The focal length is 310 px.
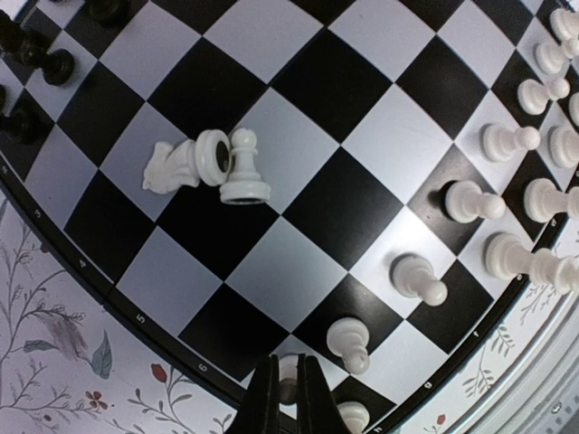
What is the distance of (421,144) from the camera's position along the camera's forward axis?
0.103 metres

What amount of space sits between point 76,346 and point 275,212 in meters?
0.131

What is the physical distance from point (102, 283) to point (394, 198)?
0.384 feet

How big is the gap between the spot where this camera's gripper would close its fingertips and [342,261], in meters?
0.042

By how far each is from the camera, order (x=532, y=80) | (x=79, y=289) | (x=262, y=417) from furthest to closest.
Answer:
(x=79, y=289) > (x=532, y=80) > (x=262, y=417)

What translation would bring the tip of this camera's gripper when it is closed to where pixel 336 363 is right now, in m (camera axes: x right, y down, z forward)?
(0.019, 0.007, 0.017)

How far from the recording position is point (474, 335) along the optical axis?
111mm

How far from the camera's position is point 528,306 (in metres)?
0.128

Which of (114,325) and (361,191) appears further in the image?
(114,325)

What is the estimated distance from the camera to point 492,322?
0.111 m

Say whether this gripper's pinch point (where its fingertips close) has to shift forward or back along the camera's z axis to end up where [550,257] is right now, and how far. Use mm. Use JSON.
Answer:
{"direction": "back", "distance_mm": 17}

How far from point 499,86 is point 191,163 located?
4.90 inches

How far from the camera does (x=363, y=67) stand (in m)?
0.100

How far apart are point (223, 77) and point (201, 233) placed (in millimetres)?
55

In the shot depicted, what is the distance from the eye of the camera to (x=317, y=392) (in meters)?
0.069

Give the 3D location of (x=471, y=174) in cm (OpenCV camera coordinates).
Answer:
(7.1, -1.5, 10.4)

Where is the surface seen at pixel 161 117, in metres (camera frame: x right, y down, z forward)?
(-0.045, -0.034, 0.101)

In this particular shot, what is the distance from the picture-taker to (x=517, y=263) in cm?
9.1

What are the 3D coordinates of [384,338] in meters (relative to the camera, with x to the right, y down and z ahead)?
(0.038, 0.049, 0.110)

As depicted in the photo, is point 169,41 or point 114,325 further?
point 114,325

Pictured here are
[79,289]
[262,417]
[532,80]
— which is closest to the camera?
[262,417]

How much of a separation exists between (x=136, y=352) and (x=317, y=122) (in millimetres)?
131

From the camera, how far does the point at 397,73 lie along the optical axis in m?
0.100

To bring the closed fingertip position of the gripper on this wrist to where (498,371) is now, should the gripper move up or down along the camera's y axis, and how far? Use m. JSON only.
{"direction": "down", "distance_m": 0.039}

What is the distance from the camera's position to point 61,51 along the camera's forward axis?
0.301ft

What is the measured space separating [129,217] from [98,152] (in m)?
0.029

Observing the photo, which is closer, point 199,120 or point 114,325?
point 199,120
